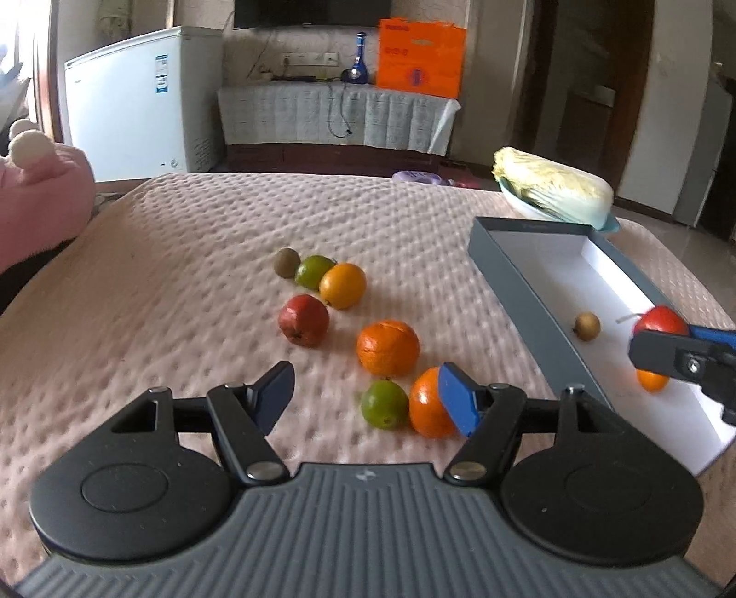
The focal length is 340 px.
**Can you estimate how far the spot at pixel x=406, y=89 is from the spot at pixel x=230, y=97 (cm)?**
about 90 centimeters

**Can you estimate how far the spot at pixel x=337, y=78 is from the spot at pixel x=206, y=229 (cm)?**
about 182 centimeters

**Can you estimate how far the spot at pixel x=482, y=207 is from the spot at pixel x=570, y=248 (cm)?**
about 14 centimeters

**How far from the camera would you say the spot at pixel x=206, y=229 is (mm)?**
about 349 millimeters

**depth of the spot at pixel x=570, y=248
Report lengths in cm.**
about 36 centimeters

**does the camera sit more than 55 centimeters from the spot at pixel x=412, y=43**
yes

